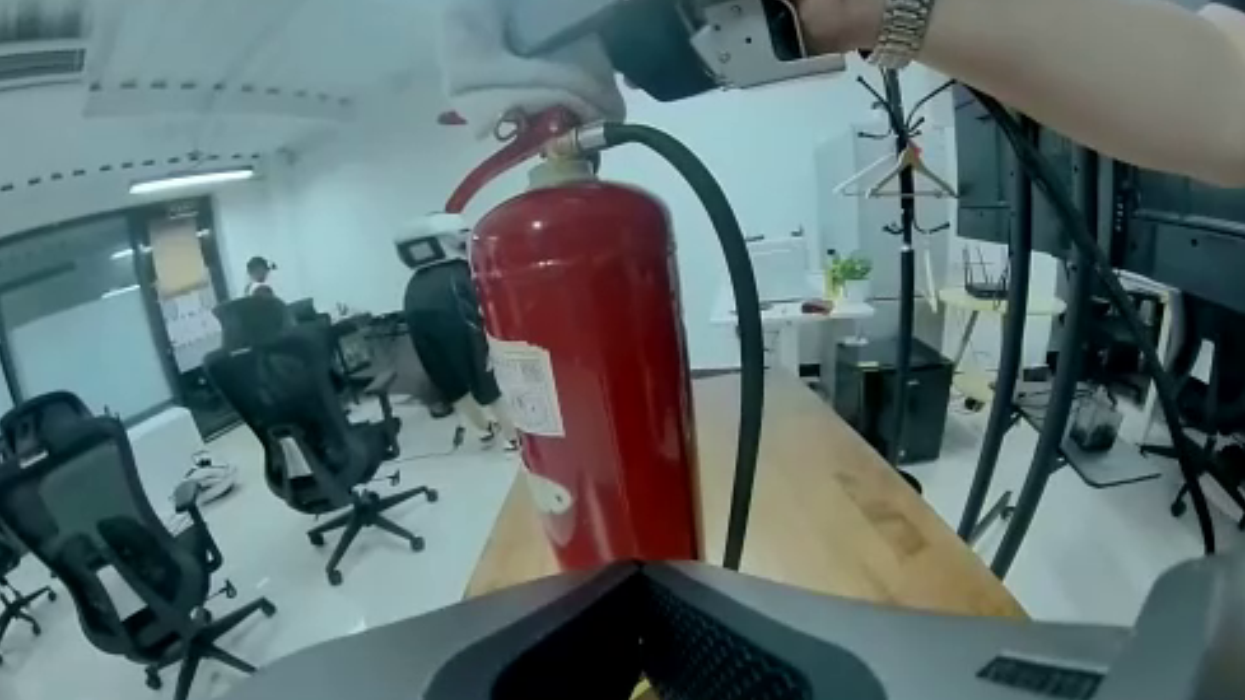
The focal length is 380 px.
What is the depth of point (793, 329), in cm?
145.9
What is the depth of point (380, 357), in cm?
310.7
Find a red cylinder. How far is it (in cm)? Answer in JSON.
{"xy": [579, 260], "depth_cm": 18.2}
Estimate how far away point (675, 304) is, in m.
0.222
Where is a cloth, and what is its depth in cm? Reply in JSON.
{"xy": [472, 44], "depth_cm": 17.0}
